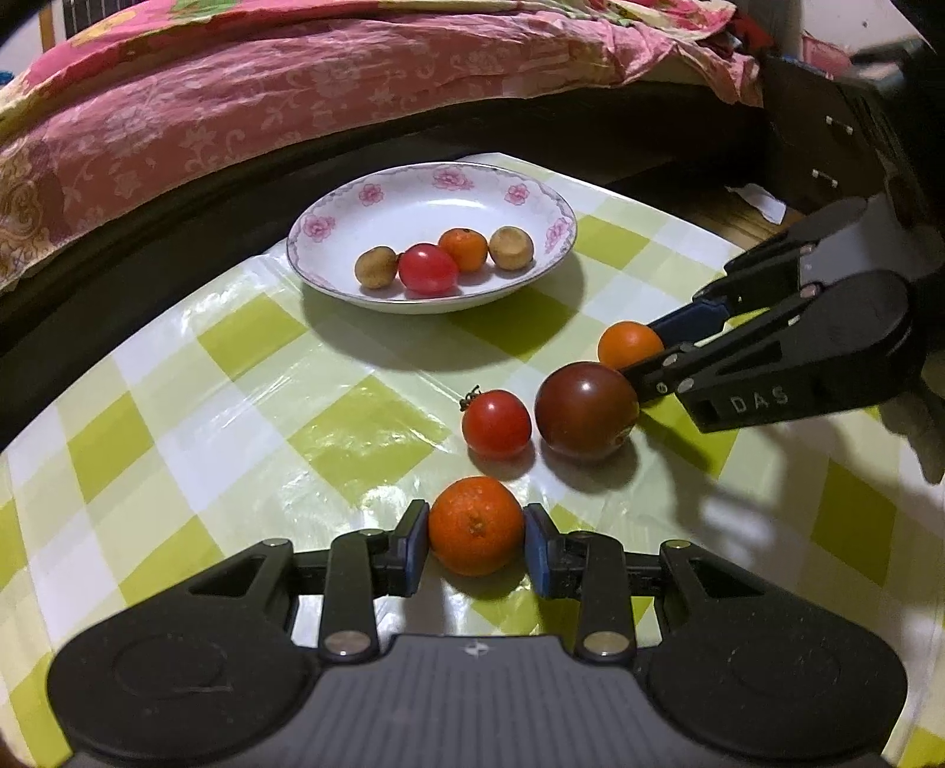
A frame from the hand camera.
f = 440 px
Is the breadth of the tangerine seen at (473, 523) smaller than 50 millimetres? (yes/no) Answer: yes
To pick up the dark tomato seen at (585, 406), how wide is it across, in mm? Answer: 40 millimetres
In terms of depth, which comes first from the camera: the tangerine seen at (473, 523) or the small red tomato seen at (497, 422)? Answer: the tangerine
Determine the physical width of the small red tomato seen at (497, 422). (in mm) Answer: 29 millimetres
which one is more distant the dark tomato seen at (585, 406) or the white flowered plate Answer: the white flowered plate
